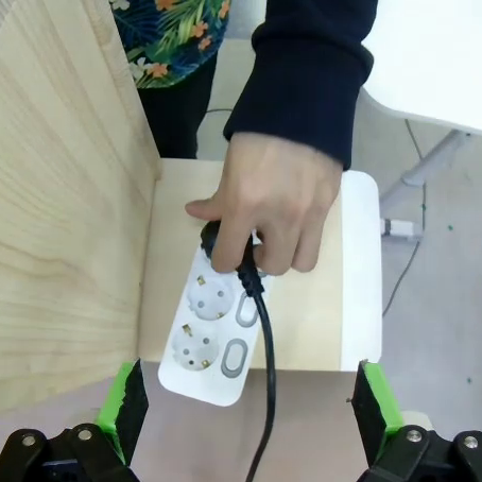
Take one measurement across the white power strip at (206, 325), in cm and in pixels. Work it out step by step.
True size ~ 6.7 cm
Edge pixels: (175, 316), (255, 341)
Size in pixels = sqrt((255 - 175)**2 + (341 - 316)**2) = 84 px
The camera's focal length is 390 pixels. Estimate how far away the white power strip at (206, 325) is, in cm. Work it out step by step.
Depth = focal length * true size / size in pixels = 390 * 6.7 / 84 = 31.1 cm
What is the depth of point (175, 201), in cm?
36.5
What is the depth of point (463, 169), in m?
1.43
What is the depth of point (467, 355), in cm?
127.5
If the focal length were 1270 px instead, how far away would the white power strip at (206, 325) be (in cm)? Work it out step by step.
Depth = focal length * true size / size in pixels = 1270 * 6.7 / 84 = 101.3 cm
